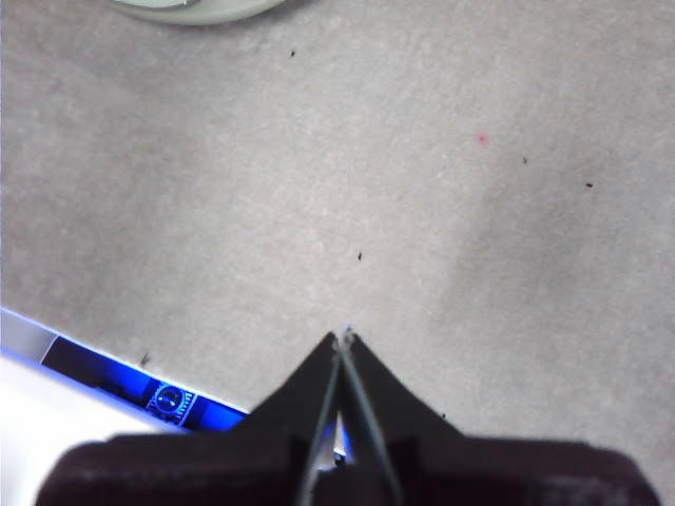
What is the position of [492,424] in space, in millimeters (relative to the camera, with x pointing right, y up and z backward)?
(102, -121, -335)

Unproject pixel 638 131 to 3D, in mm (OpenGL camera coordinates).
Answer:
(233, 96, -380)

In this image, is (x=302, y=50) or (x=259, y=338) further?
(x=302, y=50)

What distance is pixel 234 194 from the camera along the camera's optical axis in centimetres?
34.9

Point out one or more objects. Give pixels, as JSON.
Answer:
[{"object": "blue-lit strip", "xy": [159, 395]}]

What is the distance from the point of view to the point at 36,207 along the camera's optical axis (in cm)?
33.5

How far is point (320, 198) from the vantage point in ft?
1.159

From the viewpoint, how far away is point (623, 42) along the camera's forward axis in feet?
1.288

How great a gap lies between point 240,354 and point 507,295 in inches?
7.76

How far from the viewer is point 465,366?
340 mm

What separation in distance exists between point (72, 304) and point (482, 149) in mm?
317

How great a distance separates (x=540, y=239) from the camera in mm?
359

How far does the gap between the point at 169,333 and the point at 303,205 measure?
5.13 inches

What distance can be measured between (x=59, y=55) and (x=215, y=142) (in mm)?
134

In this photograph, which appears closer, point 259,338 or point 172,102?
point 259,338

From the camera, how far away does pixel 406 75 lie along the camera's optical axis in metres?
0.374

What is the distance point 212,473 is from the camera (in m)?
0.052

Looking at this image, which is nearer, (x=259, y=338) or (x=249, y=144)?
(x=259, y=338)
